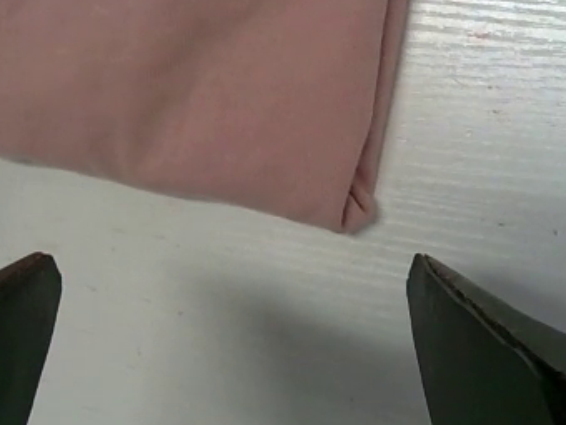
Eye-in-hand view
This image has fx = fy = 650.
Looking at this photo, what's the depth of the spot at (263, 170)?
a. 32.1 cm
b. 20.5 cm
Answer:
b. 20.5 cm
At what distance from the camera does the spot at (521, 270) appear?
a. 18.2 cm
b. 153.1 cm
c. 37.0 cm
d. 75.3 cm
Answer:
a. 18.2 cm
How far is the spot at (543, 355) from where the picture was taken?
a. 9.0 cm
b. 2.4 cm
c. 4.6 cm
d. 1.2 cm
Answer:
a. 9.0 cm
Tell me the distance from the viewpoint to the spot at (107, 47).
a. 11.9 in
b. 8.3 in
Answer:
b. 8.3 in
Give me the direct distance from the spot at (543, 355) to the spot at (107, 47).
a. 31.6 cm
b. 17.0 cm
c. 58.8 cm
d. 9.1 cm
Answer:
b. 17.0 cm
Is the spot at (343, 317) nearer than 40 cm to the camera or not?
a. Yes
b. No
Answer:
a. Yes
